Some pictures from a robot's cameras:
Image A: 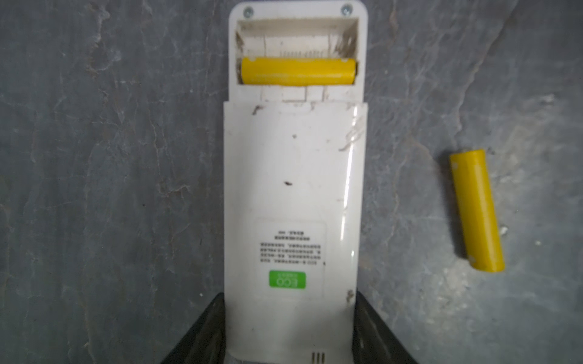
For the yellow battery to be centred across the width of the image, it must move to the left.
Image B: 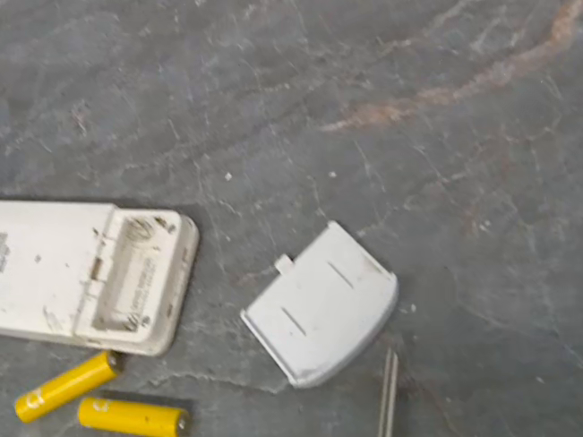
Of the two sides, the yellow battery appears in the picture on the left.
